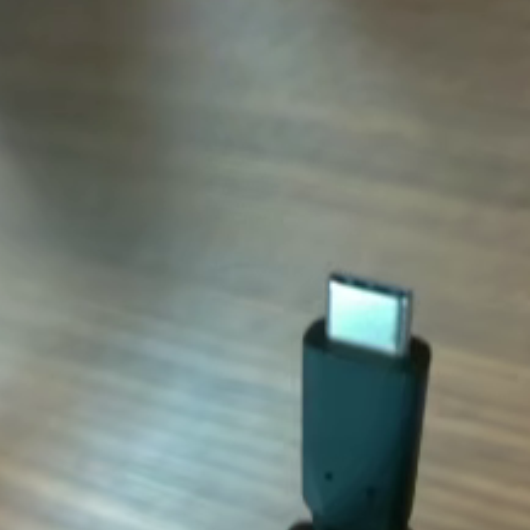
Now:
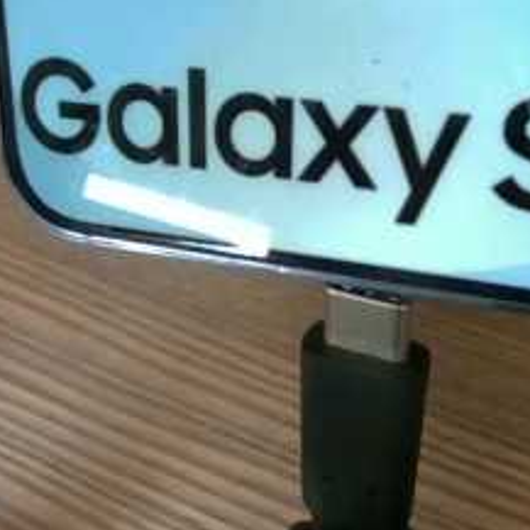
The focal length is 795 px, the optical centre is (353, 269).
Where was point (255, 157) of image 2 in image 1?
moved
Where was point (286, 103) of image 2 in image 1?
out of view
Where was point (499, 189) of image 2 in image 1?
moved
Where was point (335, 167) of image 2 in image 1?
moved
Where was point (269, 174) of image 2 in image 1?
out of view
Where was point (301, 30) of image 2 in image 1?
out of view
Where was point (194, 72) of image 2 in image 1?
out of view
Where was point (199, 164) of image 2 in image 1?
out of view
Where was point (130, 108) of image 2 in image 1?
out of view
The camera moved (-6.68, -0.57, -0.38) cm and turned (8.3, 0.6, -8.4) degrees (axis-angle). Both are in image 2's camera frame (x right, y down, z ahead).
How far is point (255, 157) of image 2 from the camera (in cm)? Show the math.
Match in image 1: it moved, so can't triangulate
Depth ≈ 7.0 cm
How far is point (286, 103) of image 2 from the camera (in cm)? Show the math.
Match in image 1: out of view, so can't triangulate
Depth ≈ 6.7 cm
